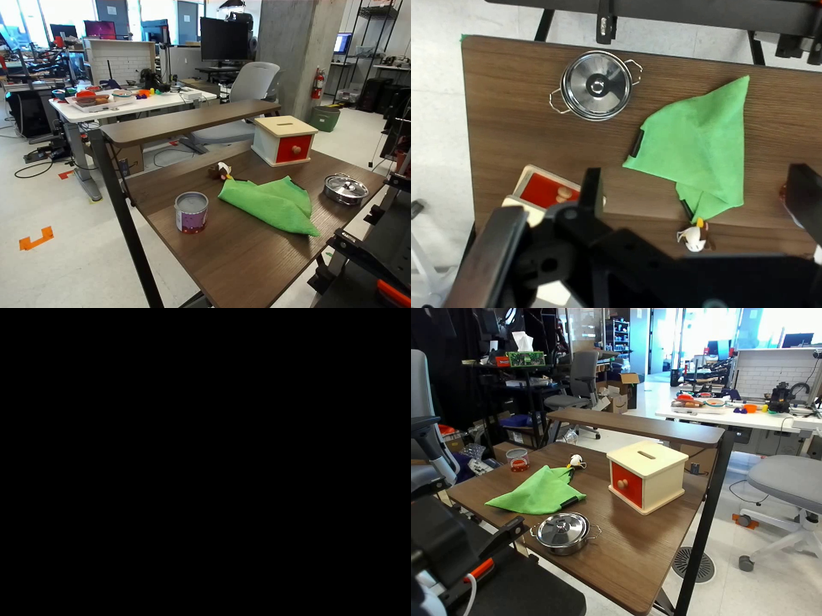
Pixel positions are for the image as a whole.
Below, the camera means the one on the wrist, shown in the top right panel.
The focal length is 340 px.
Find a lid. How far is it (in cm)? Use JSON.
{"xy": [608, 97], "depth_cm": 47.5}
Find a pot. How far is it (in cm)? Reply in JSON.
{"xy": [595, 117], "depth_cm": 49.8}
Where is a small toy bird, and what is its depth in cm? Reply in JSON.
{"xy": [693, 240], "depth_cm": 57.8}
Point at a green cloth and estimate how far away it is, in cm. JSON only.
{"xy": [699, 146], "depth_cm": 51.0}
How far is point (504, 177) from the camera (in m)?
0.572
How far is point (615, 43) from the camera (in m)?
1.101
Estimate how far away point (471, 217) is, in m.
1.435
